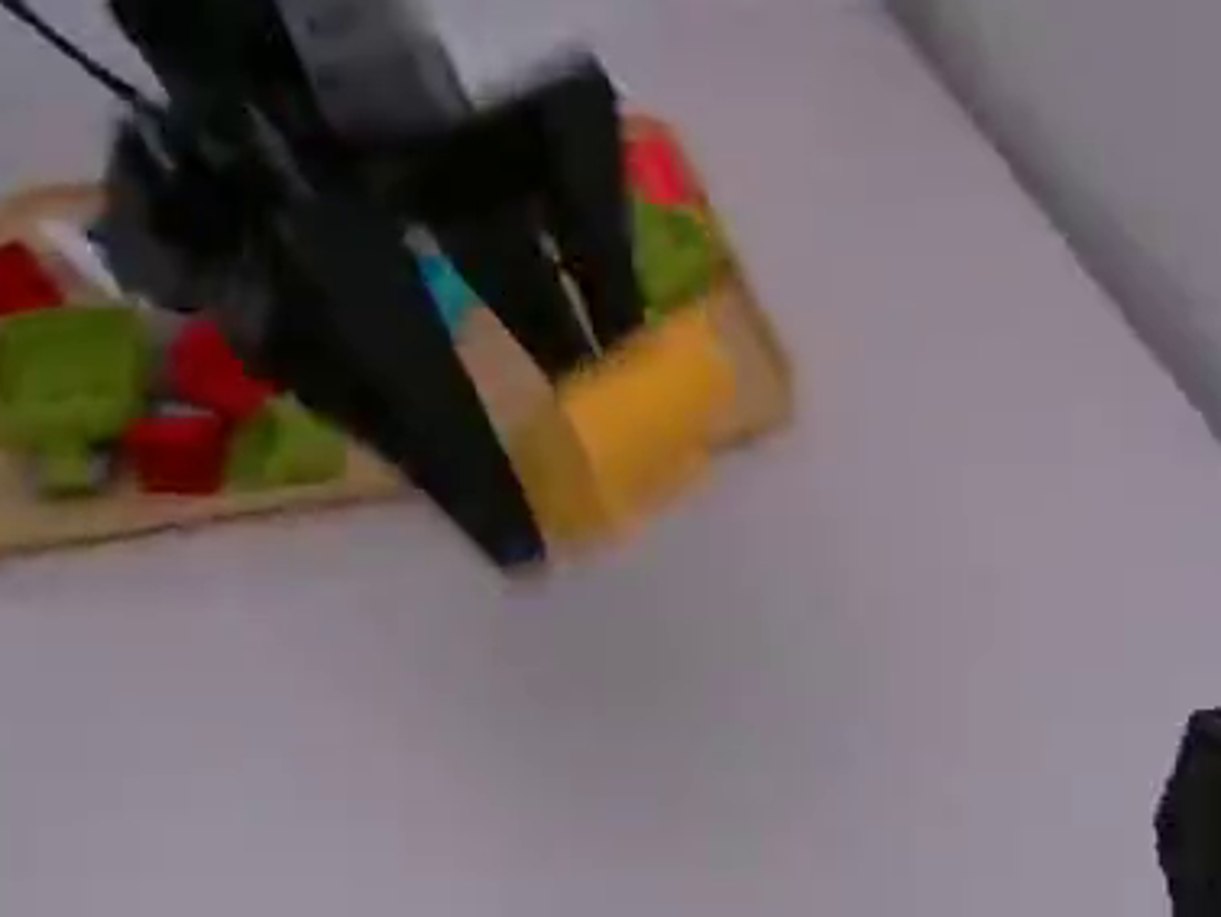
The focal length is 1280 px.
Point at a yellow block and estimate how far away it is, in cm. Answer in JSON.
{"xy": [623, 435], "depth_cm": 21.0}
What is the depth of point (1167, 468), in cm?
52.1
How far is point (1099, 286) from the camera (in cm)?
61.7
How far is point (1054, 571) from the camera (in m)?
0.48
